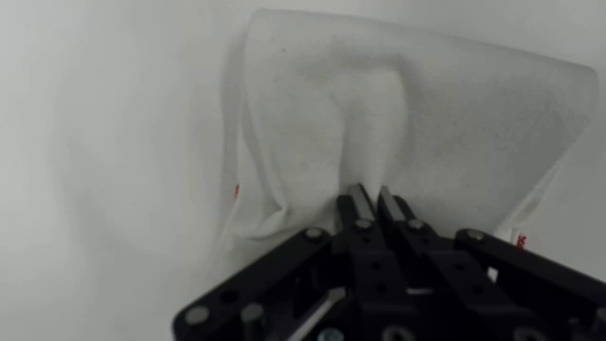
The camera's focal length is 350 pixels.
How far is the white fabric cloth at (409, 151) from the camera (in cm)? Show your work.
True size ≈ 14.2 cm
Opposite edges: (239, 133), (554, 168)
Apparent size = sqrt((554 - 239)^2 + (168 - 133)^2) = 317 px
Distance from the camera = focal length * true size / apparent size = 350 * 14.2 / 317 = 15.7 cm
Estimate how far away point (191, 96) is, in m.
0.18
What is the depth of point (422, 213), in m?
0.16
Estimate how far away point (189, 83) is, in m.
0.18
